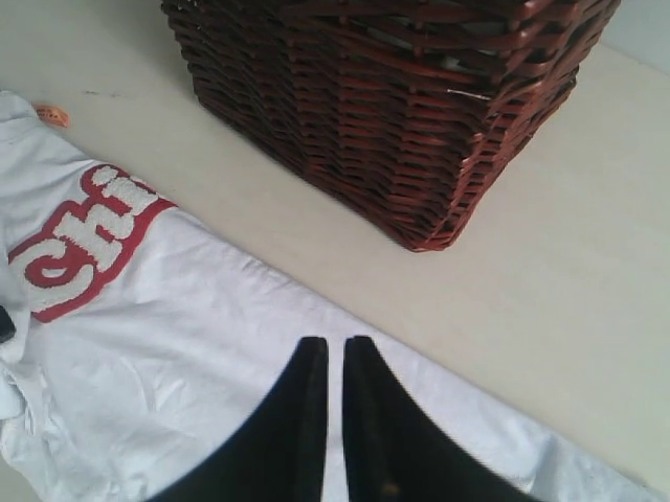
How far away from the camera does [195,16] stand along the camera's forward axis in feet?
1.189

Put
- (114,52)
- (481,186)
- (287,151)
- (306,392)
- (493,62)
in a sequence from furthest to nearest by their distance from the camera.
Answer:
(114,52), (287,151), (481,186), (493,62), (306,392)

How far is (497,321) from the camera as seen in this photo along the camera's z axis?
38.7 centimetres

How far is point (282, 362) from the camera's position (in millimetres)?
375

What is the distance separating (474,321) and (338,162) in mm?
157

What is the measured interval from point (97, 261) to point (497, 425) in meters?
0.314

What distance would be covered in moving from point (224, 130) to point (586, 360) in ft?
1.167

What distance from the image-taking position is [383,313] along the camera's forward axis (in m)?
0.394

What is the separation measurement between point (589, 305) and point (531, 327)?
49 mm

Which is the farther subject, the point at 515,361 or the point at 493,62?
the point at 515,361

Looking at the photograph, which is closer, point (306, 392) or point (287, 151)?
point (306, 392)

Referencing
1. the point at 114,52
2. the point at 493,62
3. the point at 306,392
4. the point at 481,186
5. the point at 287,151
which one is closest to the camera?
the point at 306,392

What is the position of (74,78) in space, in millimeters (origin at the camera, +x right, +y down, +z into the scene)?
(-258, -153, 521)

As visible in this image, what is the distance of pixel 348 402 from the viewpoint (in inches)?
4.00

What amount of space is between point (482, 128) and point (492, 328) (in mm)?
183

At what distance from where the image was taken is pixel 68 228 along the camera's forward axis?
1.349 ft

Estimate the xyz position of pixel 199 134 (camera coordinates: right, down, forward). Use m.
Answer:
(-0.124, -0.091, 0.482)

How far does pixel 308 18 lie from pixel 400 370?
0.785 feet

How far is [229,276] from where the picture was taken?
404 millimetres

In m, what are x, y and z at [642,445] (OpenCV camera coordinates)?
(0.205, 0.141, 0.344)

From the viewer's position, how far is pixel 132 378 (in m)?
0.370

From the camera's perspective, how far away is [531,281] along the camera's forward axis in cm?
40.0
